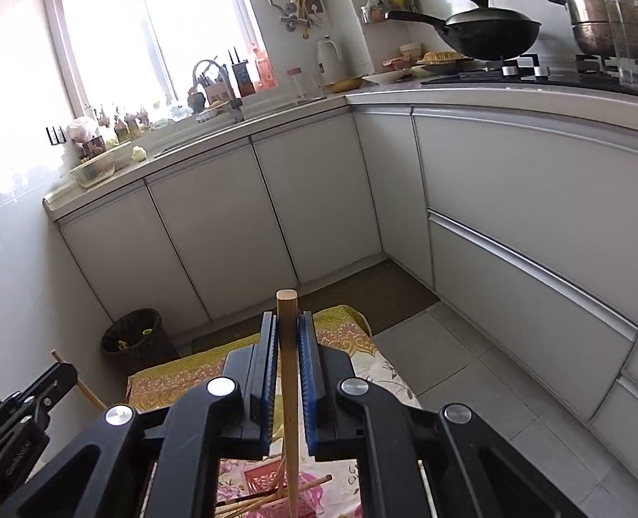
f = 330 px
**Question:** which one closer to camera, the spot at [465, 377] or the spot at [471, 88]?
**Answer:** Closer: the spot at [471, 88]

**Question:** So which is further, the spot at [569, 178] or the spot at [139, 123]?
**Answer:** The spot at [139, 123].

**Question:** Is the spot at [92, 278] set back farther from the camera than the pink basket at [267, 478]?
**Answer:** Yes.

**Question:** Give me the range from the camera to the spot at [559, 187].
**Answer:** The depth is 19.2 inches.

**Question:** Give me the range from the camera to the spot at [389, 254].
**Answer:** That's 55.9 inches.

